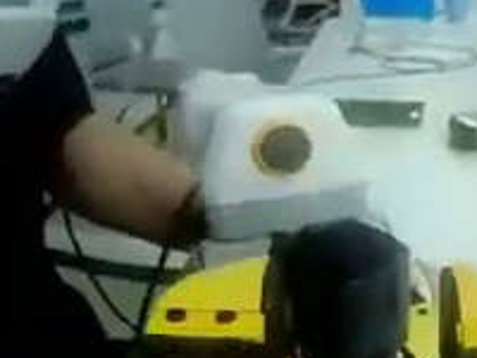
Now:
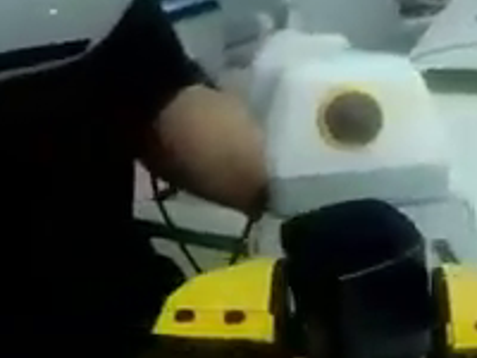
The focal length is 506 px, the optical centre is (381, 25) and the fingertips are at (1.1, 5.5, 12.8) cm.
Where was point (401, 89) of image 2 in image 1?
[327, 123]
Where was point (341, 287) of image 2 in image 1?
[337, 280]
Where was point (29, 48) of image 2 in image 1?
out of view
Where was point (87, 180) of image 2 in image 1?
[2, 208]
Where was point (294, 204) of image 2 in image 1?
[231, 229]
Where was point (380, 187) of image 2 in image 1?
[308, 208]
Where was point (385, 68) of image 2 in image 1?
[313, 103]
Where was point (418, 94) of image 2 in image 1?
[340, 127]
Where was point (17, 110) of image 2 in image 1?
out of view
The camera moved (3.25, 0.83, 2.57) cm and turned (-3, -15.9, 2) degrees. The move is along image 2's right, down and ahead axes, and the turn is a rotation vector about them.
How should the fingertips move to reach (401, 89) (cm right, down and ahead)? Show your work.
In image 1: (327, 123)
Lens distortion: small
Corrected for the turn = (327, 123) rotated by (3, 15.9, -2) degrees = (471, 96)
Shift in x = 471 - 401 = 70 px
Pixels from centre = 471 - 381 = 90 px
Depth = (focal length * move right - pixels from centre * move ahead) / shift = (506 * 3.25 - 90 * 2.57) / 70 = (1644.5 - 231.3) / 70 = 1413.2 / 70 = 20.2 cm
Right of the camera = (x - centre x) * depth / focal length = (401 - 381) * 20.2 / 506 = 0.8 cm
Down from the camera = (y - centre y) * depth / focal length = (89 - 25) * 20.2 / 506 = 2.6 cm
From the fingertips = (right, down, depth) - fingertips = (0.8, 2.6, 20.2) - (1.1, 5.5, 12.8) = (-0.3, -2.9, 7.4) cm
Between the fingers? no
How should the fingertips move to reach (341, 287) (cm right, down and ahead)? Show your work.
In image 1: (337, 280)
Lens distortion: large, but it has little effect on this depth
Corrected for the turn = (337, 280) rotated by (3, 15.9, -2) degrees = (487, 250)
Shift in x = 487 - 341 = 146 px
Pixels from centre = 487 - 381 = 106 px
Depth = (focal length * move right - pixels from centre * move ahead) / shift = (506 * 3.25 - 106 * 2.57) / 146 = (1644.5 - 272.42) / 146 = 1372.08 / 146 = 9.4 cm
Right of the camera ≈ -0.8 cm
Down from the camera ≈ 5.4 cm
From the fingertips = (right, down, depth) - fingertips = (-0.8, 5.4, 9.4) - (1.1, 5.5, 12.8) = (-1.9, -0.1, -3.4) cm
Between the fingers? maybe
